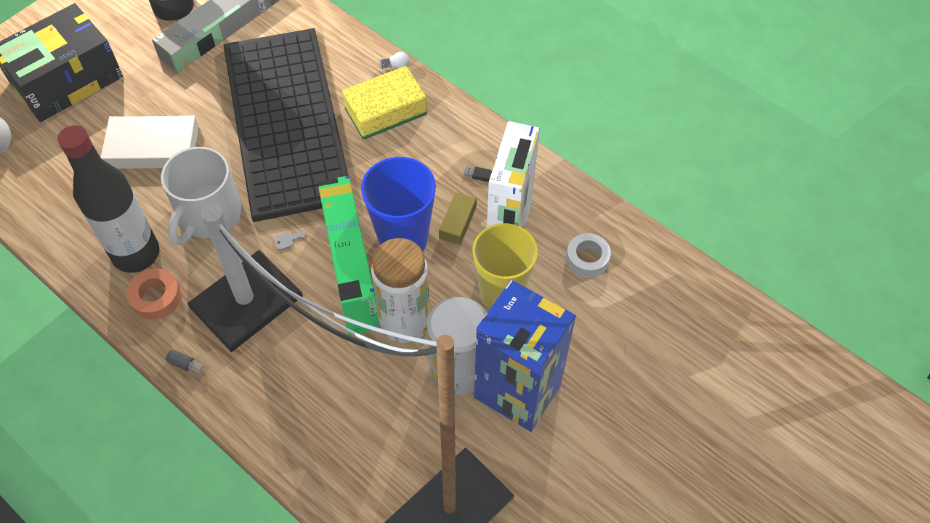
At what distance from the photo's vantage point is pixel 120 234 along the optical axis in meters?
1.137

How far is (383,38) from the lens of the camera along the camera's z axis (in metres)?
1.407

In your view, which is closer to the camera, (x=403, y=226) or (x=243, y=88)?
(x=403, y=226)

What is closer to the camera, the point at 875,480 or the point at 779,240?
the point at 875,480

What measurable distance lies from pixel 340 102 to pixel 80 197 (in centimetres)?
39.3

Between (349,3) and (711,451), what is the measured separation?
61.54 inches

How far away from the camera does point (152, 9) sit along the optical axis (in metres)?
1.417

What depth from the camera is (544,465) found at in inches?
42.69

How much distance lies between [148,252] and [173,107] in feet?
0.812

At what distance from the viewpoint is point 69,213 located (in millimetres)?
1251

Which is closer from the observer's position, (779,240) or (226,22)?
(226,22)

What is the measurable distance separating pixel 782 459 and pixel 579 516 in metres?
0.238

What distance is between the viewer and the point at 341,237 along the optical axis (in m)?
1.139

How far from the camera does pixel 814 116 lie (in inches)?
84.47

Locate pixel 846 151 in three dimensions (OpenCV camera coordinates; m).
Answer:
(0.812, -0.235, 2.097)

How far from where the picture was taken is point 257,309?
3.824ft

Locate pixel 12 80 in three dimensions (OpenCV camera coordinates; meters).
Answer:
(-0.592, -0.237, 1.288)
